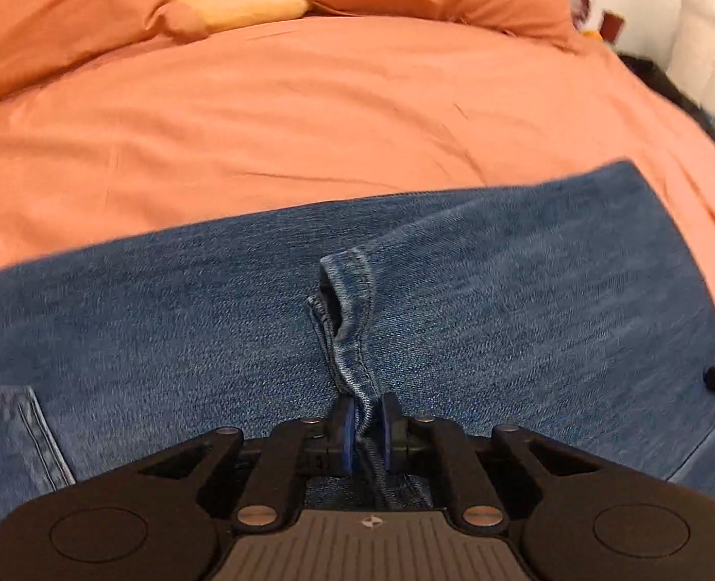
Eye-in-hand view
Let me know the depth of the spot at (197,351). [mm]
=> 152 millimeters
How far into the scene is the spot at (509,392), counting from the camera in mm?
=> 152 millimeters
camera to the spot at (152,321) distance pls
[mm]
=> 158 millimeters
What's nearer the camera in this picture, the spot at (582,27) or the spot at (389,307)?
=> the spot at (389,307)
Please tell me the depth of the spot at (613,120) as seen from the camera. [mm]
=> 401 millimeters
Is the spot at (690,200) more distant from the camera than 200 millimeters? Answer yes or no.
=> yes
